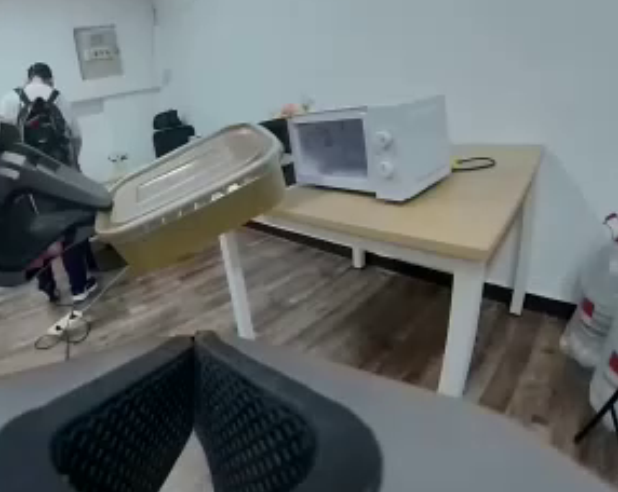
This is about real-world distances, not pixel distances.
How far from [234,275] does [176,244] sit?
1184mm

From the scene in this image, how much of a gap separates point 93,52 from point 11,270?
3584mm

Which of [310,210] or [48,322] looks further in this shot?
[48,322]

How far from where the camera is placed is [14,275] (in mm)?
176

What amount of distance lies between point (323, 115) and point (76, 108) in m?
2.971

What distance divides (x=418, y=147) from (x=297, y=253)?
1.584 metres

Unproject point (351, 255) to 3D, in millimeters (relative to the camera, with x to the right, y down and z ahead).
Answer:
(269, 63, 2206)

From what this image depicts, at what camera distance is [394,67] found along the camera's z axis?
1.567m

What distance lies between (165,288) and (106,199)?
1951mm

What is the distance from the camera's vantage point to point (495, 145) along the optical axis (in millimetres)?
1361

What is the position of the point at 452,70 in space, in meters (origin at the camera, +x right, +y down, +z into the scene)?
(0.703, -0.756, 1.396)

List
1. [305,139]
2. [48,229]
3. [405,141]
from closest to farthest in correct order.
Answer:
[48,229] < [405,141] < [305,139]

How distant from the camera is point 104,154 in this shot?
285.7cm

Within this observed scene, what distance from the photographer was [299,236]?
251.5cm

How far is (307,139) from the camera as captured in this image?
1.075 m

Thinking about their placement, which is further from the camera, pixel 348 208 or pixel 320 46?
pixel 320 46

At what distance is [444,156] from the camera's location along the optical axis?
967 mm

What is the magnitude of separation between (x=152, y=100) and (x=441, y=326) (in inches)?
134.07

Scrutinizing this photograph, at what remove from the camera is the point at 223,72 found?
2412 millimetres

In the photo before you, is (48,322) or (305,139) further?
(48,322)

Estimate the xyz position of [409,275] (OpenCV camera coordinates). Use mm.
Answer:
(569, 170, 1962)

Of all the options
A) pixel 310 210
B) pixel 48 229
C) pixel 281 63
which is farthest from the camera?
pixel 281 63

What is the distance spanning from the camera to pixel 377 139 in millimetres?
805
